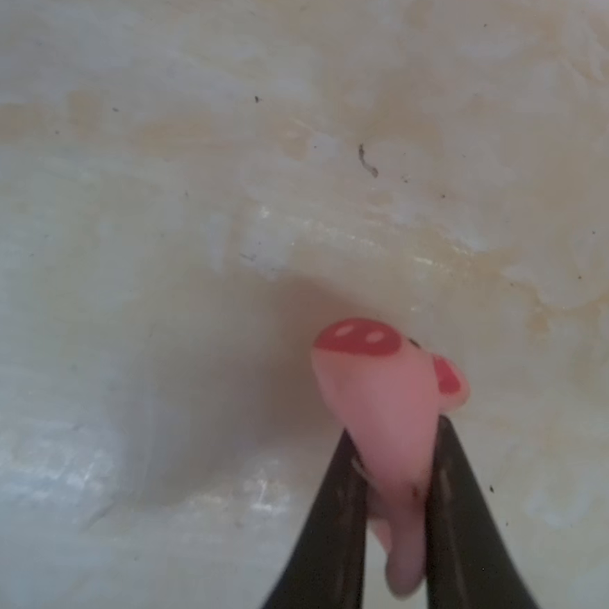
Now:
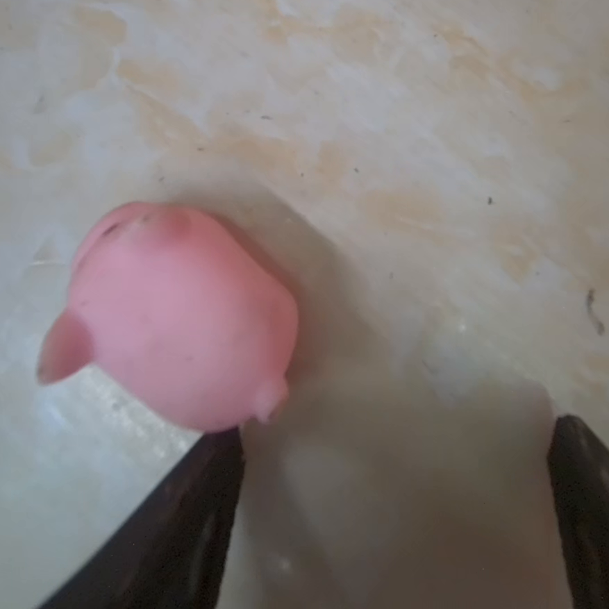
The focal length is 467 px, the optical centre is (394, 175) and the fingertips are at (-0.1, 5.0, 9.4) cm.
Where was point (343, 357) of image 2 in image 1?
[166, 279]
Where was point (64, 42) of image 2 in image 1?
out of view
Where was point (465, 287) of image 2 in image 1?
[257, 180]
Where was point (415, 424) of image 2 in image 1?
[250, 304]
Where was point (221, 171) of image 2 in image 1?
out of view
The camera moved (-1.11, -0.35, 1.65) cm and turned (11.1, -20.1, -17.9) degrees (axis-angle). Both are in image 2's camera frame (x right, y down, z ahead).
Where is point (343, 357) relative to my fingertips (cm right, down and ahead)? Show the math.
Same point in image 1: (166, 279)
Lens distortion: small, but non-square pixels can throw off triangulation
Estimated depth ≈ 10.3 cm
Right of the camera ≈ -1.1 cm
Down from the camera ≈ 3.8 cm
Offset = (right, down, depth) - fingertips = (-1.1, 3.8, 10.3) - (-0.1, 5.0, 9.4) = (-1.0, -1.2, 0.9) cm
Is that point where the fingertips would close? maybe
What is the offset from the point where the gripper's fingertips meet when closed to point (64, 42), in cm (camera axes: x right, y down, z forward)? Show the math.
Same point in image 1: out of view, so can't triangulate
Estimated depth ≈ 11.2 cm
Right of the camera ≈ -8.0 cm
Down from the camera ≈ -3.0 cm
Offset = (right, down, depth) - fingertips = (-8.0, -3.0, 11.2) - (-0.1, 5.0, 9.4) = (-7.9, -8.0, 1.8) cm
Is that point where the fingertips would close? no
